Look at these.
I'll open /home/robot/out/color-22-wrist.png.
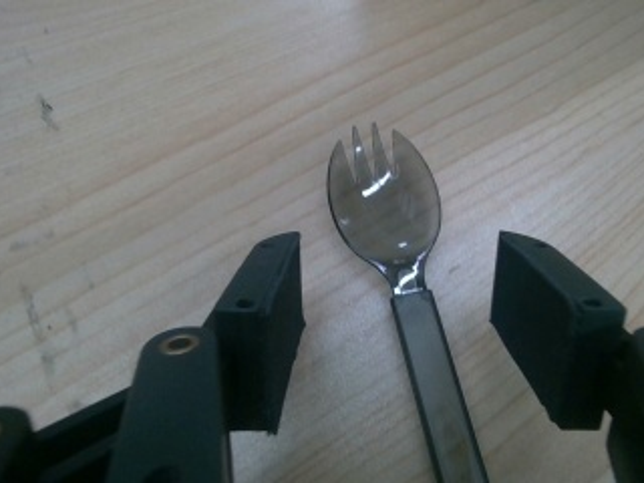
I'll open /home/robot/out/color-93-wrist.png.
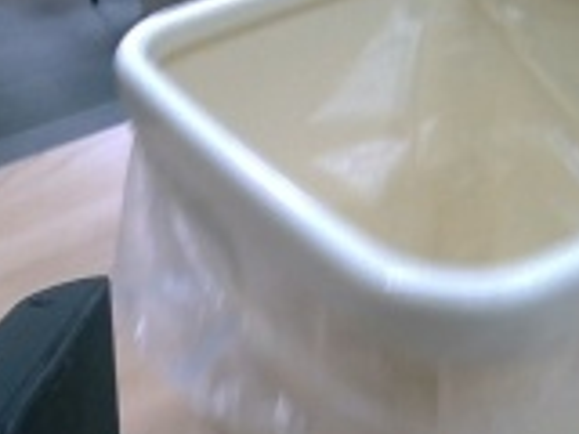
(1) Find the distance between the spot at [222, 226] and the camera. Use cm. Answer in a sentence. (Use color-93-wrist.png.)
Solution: The distance from the camera to the spot at [222, 226] is 18.9 cm.
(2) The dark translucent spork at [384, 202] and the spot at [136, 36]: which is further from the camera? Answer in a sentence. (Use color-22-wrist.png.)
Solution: Between the spot at [136, 36] and the dark translucent spork at [384, 202], the one that lies farther from the camera is the spot at [136, 36].
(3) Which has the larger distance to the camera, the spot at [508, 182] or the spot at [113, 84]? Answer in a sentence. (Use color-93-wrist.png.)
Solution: In terms of distance to the camera, between the spot at [508, 182] and the spot at [113, 84] the larger belongs to the spot at [113, 84].
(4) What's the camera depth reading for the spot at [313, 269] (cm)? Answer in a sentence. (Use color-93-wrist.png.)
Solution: The scene depth at the spot at [313, 269] is 15.4 cm.
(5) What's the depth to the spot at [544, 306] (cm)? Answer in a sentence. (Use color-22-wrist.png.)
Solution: The spot at [544, 306] appears at a camera distance of 7.4 cm.
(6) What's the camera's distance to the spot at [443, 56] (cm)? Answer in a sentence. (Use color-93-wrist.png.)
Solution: The estimated depth of the spot at [443, 56] from the camera is 30.2 cm.
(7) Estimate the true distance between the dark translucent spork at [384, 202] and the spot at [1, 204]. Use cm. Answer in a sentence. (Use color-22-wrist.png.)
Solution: The distance separating the dark translucent spork at [384, 202] and the spot at [1, 204] is roughly 12.0 cm.
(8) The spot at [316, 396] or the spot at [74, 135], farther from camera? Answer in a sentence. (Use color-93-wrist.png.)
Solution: Of the spot at [316, 396] and the spot at [74, 135], the camera is farther from the spot at [74, 135].
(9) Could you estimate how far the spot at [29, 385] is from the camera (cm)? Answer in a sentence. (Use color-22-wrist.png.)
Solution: The depth of the spot at [29, 385] is 11.9 cm.
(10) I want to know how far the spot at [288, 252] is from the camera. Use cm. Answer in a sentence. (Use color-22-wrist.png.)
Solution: The depth of the spot at [288, 252] is 9.1 cm.
